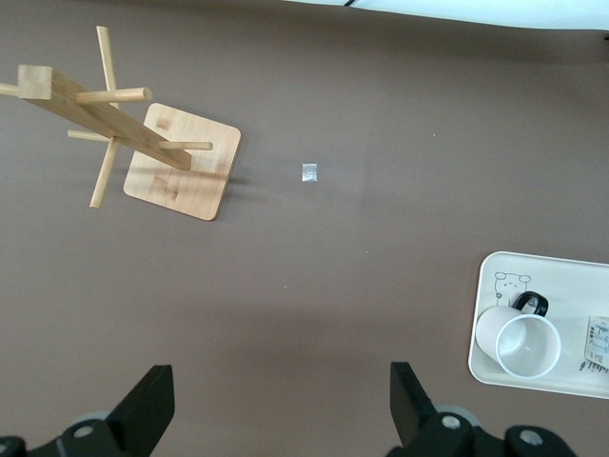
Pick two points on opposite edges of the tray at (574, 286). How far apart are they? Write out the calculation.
Real size: about 22.1 cm
Edge pixels: (536, 390), (553, 258)
Apparent size = sqrt((553 - 536)^2 + (390 - 258)^2) = 133 px
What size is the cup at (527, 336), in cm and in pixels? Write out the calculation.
Real size: about 10.0 cm
Edge pixels: (488, 355), (553, 325)
Apparent size = sqrt((553 - 488)^2 + (355 - 325)^2) = 72 px
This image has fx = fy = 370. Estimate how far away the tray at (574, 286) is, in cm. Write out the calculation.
Distance from the camera = focal length * real size / apparent size = 370 * 22.1 / 133 = 61.5 cm
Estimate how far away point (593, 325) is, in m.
0.612
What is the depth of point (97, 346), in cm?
62.0
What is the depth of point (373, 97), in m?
0.617
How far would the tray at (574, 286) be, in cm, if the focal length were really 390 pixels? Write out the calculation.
Distance from the camera = focal length * real size / apparent size = 390 * 22.1 / 133 = 64.8 cm
